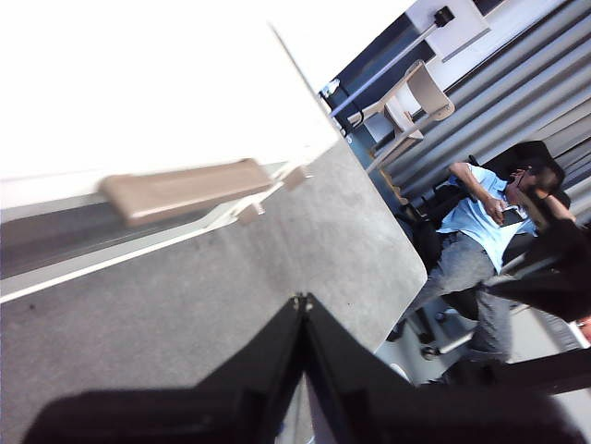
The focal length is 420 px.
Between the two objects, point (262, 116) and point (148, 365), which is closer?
point (262, 116)

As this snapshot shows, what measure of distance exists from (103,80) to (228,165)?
9.4 centimetres

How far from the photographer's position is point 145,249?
0.416 meters

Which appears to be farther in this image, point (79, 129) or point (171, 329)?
point (171, 329)

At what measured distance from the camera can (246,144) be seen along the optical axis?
30.4cm

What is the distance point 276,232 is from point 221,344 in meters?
0.226

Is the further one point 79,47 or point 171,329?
point 171,329

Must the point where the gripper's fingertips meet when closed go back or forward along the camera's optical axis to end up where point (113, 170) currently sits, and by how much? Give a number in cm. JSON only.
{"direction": "forward", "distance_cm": 9.1}

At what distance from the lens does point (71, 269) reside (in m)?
0.336

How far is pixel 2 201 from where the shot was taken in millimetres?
181

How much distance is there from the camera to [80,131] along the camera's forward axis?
0.202m

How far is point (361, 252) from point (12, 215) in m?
0.669

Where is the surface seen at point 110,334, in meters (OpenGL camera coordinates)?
(-0.171, -0.100, -0.376)

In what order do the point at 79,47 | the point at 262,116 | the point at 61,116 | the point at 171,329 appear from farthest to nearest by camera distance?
the point at 171,329 → the point at 262,116 → the point at 79,47 → the point at 61,116

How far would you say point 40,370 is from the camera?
0.323m

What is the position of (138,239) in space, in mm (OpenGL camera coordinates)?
(-144, -14, -367)

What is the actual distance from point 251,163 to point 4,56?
0.535 ft

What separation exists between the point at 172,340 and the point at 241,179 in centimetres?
20.8

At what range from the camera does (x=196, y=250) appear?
1.651 ft

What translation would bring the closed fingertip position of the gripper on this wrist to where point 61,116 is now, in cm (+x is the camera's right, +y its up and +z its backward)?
(-11.5, 8.0, -7.6)

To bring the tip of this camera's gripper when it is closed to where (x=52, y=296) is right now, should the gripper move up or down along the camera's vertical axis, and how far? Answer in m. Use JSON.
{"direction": "down", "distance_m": 0.033}

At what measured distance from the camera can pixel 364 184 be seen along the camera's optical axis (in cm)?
100.7

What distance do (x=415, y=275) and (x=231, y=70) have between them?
2.349ft

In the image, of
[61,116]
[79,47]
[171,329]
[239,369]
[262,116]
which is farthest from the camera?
[171,329]

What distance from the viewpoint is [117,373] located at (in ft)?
1.190

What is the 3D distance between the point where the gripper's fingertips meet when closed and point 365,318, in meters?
0.602

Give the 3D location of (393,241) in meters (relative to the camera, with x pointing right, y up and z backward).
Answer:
(0.209, -0.044, -0.957)
